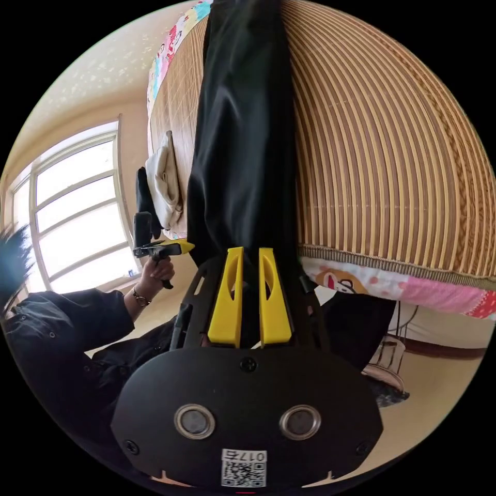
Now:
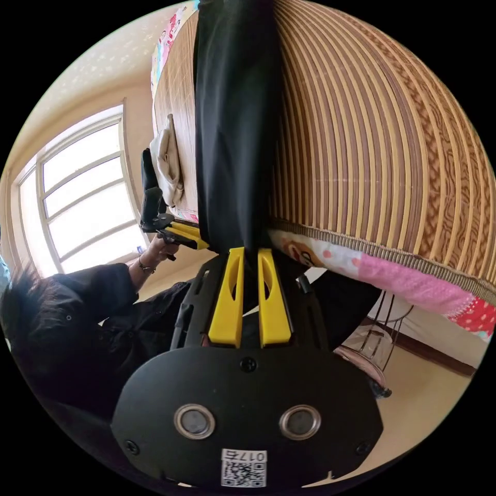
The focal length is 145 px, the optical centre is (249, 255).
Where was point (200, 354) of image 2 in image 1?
on the gripper
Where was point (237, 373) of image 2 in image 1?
on the gripper
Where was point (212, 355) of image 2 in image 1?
on the gripper
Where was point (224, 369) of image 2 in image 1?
on the gripper
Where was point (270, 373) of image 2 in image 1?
on the gripper
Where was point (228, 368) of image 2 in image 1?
on the gripper
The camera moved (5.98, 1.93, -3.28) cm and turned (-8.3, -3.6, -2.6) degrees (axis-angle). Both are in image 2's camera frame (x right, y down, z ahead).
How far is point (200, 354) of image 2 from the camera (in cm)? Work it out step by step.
Match in image 1: it moves with the camera, so can't triangulate
Depth ~ 4.7 cm
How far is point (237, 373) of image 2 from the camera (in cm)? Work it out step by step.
Match in image 1: it moves with the camera, so can't triangulate
Depth ~ 4.2 cm
